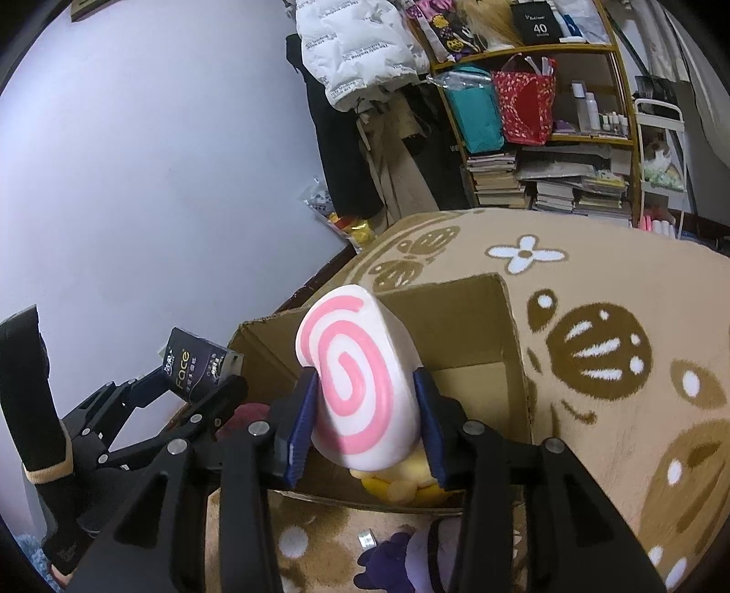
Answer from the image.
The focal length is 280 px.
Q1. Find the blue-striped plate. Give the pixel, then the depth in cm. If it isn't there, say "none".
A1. none

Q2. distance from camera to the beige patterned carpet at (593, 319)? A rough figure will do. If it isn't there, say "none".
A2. 22 cm

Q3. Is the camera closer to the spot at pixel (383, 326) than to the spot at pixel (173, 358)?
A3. Yes

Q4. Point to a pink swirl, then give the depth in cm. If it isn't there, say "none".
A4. (356, 388), 10 cm

